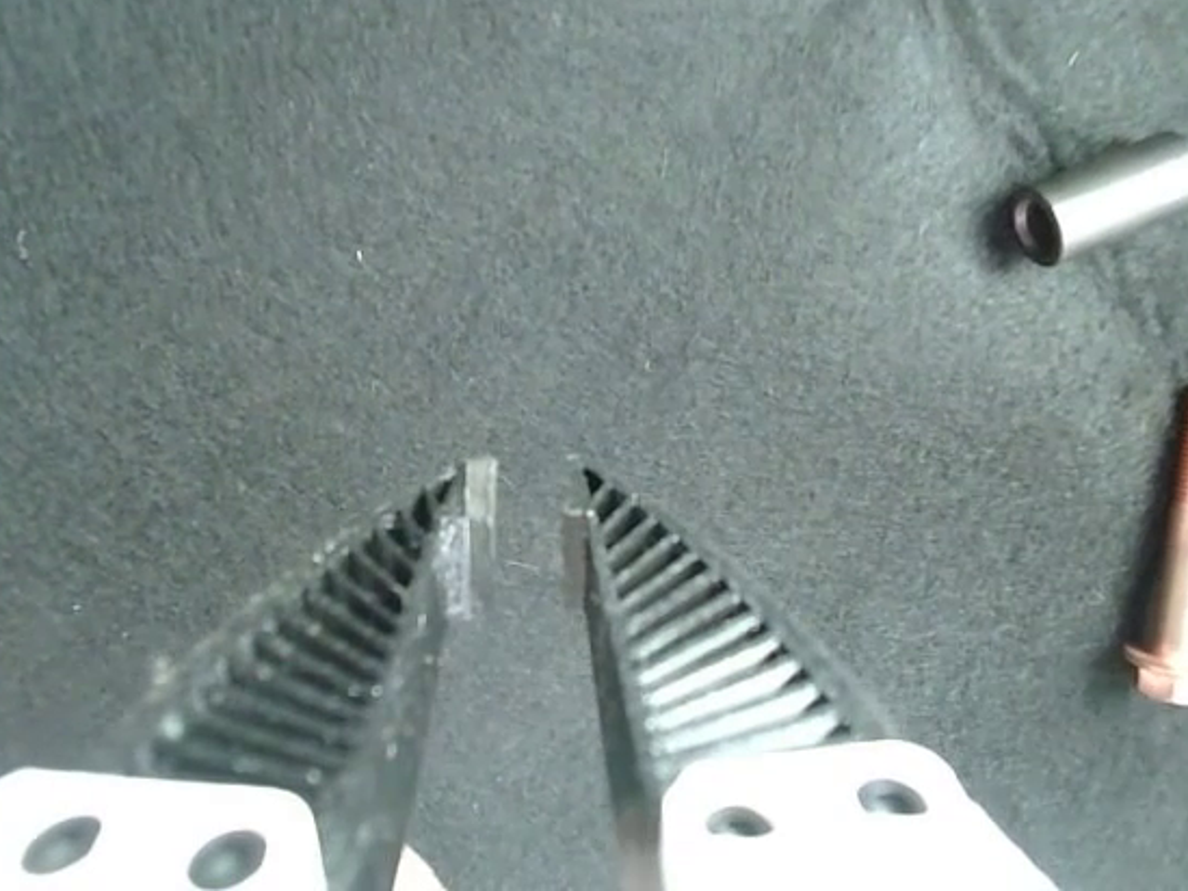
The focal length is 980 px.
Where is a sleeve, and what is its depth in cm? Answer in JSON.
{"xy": [1111, 202], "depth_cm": 18.8}
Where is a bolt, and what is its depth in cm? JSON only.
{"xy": [1186, 548], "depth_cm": 21.1}
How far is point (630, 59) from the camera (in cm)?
19.0
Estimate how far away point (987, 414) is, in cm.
20.9
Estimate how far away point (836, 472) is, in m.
0.208
